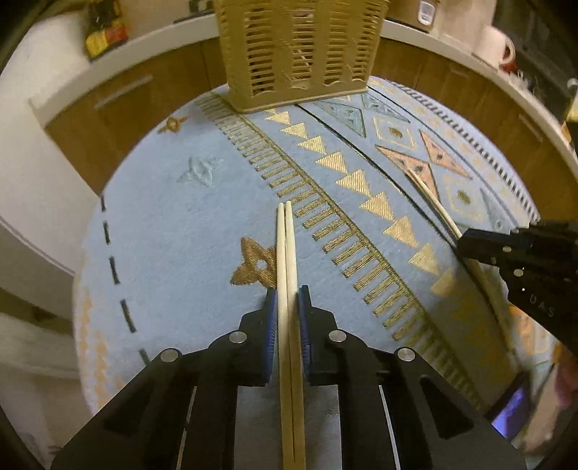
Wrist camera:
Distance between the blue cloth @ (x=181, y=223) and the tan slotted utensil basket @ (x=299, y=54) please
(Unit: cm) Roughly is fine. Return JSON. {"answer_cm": 20}
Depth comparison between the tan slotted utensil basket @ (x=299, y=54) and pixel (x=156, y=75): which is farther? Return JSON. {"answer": "pixel (x=156, y=75)"}
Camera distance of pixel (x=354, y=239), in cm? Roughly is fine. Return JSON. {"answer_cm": 15}
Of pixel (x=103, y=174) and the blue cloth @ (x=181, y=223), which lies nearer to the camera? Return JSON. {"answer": "blue cloth @ (x=181, y=223)"}
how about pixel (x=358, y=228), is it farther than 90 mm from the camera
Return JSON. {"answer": true}
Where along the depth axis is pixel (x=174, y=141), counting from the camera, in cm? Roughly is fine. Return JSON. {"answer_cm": 20}
